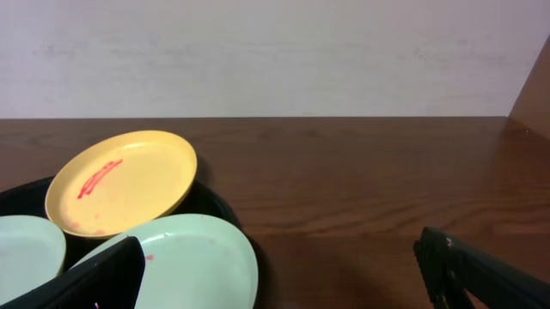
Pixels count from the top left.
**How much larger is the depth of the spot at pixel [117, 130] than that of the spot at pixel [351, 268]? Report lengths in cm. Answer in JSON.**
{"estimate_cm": 27.5}

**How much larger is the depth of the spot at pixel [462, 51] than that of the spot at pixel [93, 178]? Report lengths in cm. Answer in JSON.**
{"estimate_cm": 19.8}

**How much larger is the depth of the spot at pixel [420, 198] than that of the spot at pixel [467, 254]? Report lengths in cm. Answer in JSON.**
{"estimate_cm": 31.7}

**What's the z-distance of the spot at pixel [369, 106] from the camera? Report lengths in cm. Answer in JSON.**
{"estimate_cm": 62.5}

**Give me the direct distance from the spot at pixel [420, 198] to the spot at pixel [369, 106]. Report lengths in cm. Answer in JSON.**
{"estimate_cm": 28.9}

